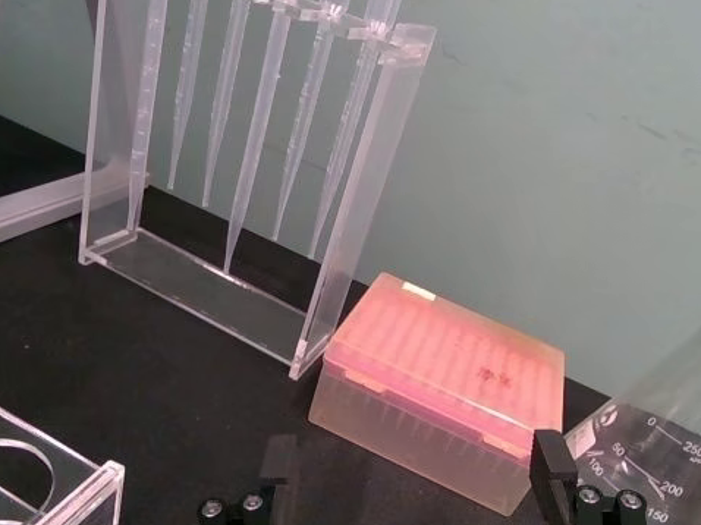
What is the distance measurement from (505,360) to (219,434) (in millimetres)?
145

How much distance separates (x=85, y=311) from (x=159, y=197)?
5.85 inches

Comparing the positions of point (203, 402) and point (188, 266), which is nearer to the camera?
point (203, 402)

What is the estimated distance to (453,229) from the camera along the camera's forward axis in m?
0.700

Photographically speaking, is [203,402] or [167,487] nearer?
[167,487]

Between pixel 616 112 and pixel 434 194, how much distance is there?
216 millimetres

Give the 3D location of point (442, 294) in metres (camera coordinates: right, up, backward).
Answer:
(0.119, -0.041, -0.742)

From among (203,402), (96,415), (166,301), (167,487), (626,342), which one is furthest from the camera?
(626,342)

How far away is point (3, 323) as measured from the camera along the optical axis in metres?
0.298

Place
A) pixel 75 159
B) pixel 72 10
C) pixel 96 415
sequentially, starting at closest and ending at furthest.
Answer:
pixel 96 415 → pixel 75 159 → pixel 72 10

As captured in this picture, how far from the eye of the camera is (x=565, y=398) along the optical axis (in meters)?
0.378

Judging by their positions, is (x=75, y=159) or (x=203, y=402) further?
(x=75, y=159)

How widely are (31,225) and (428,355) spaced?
257 mm

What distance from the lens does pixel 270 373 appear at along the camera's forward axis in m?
0.318

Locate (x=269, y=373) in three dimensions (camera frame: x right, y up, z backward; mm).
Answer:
(-44, -61, -318)

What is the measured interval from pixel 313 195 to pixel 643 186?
1.266 ft

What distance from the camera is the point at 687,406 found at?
240 millimetres

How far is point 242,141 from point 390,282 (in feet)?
1.560

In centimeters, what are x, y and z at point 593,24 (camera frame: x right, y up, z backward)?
(23.8, 23.4, -55.6)

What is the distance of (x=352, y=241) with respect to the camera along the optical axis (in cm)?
29.7

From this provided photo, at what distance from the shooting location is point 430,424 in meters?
0.266

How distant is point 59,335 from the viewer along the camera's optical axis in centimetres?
30.1

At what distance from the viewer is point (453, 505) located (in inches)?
10.77
